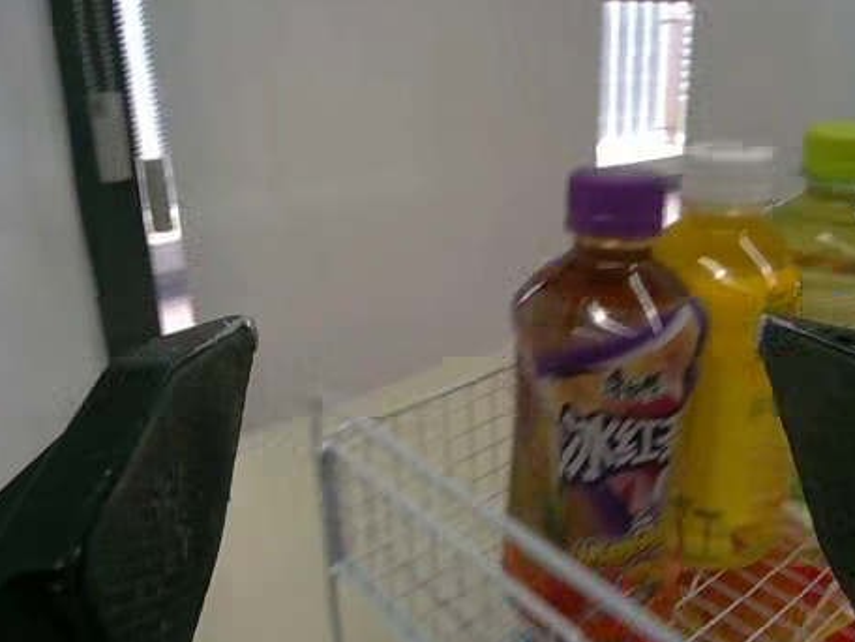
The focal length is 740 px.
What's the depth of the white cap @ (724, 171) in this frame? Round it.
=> approx. 24 cm
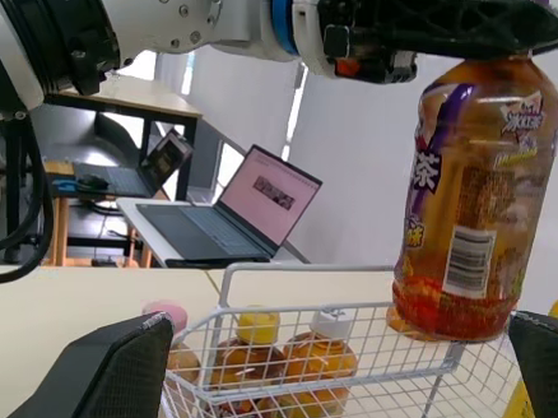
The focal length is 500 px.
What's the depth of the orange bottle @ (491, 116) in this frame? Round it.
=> approx. 21 cm
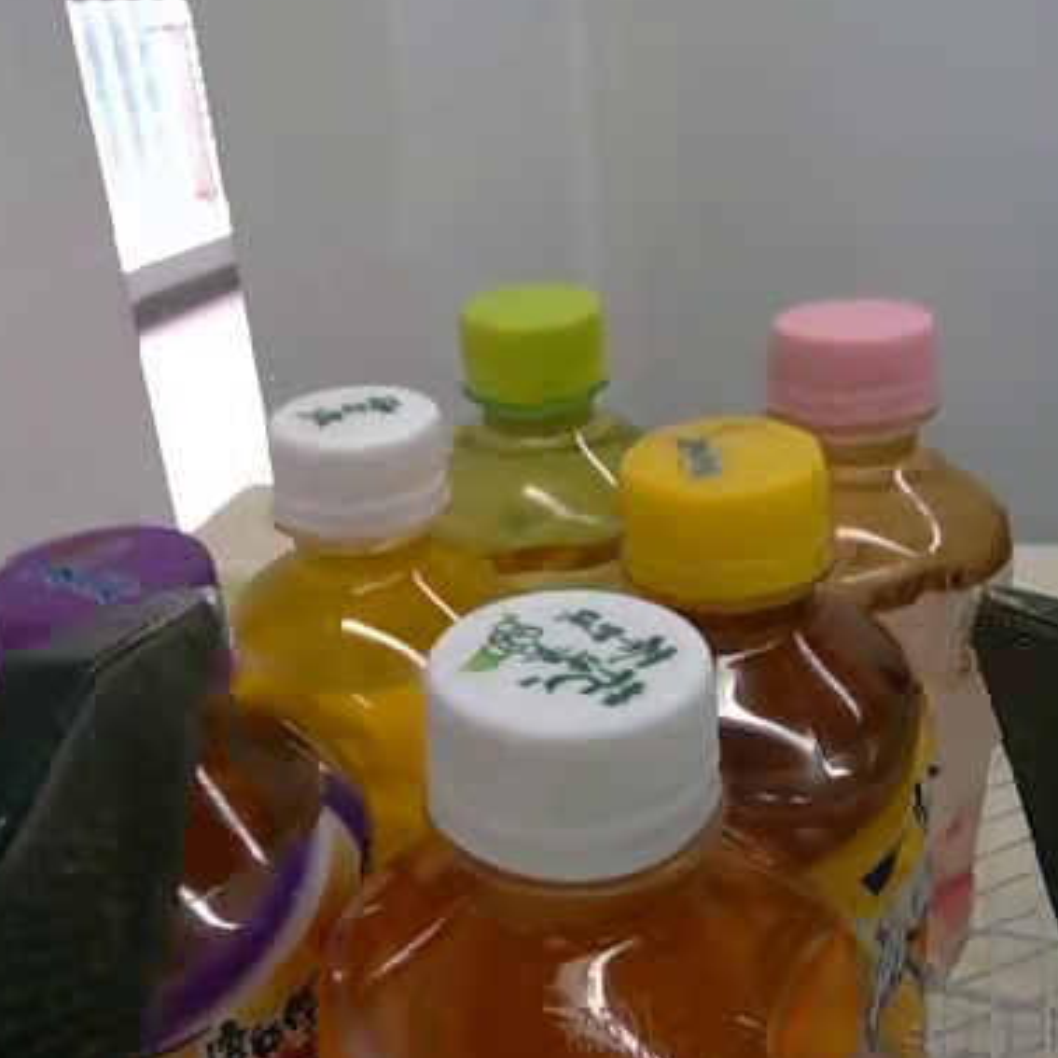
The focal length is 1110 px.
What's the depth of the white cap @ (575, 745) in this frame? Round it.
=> approx. 10 cm
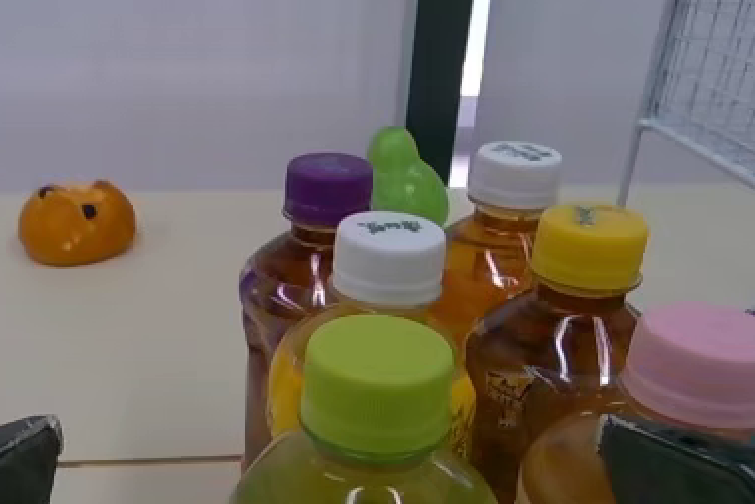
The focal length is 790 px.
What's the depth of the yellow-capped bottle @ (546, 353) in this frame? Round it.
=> approx. 22 cm
